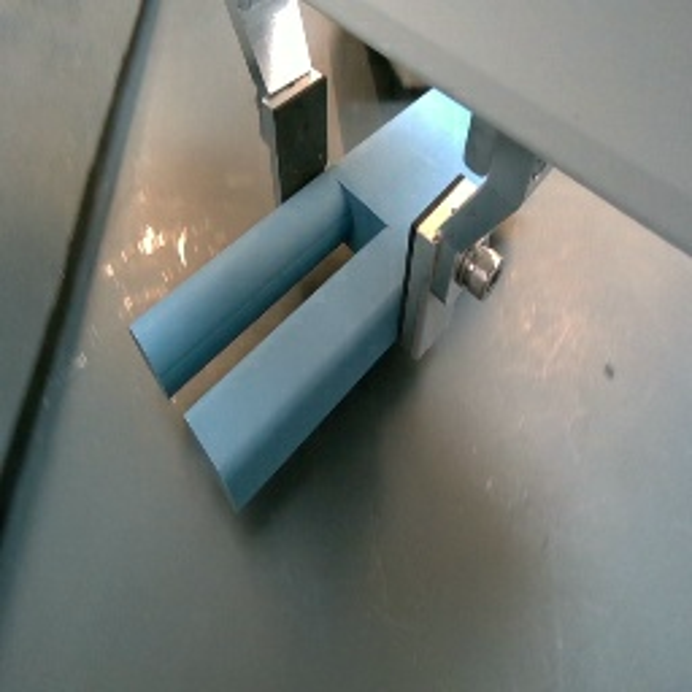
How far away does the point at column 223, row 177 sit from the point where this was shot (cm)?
19.7
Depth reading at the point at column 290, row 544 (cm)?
12.2
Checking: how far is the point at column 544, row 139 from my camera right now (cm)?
6.6
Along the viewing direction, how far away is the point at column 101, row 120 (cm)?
19.9
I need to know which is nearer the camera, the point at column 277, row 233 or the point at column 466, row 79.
point at column 466, row 79
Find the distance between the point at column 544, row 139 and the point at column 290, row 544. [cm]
9.9
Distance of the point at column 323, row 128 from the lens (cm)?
15.8
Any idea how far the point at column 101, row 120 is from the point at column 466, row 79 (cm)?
19.1
